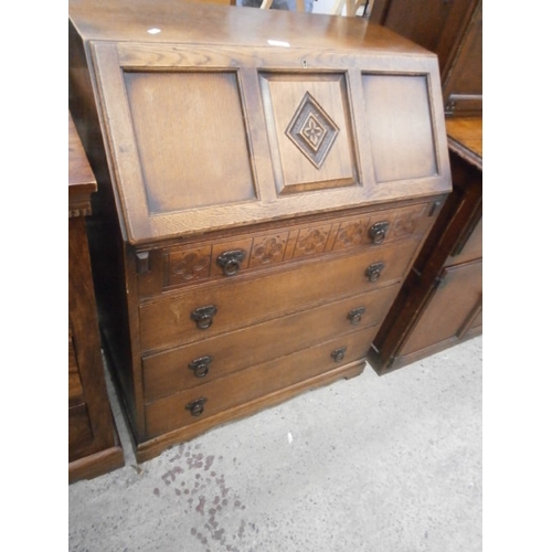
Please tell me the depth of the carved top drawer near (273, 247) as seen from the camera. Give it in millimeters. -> roughly 1232 millimeters
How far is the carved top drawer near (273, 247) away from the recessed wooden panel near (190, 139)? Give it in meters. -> roughly 0.31 meters
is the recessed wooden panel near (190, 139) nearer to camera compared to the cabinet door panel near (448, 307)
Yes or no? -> yes
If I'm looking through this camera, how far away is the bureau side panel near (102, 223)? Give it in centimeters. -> roughly 120 centimeters
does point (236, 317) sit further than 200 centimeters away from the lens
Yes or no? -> no
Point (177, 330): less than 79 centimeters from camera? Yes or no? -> no
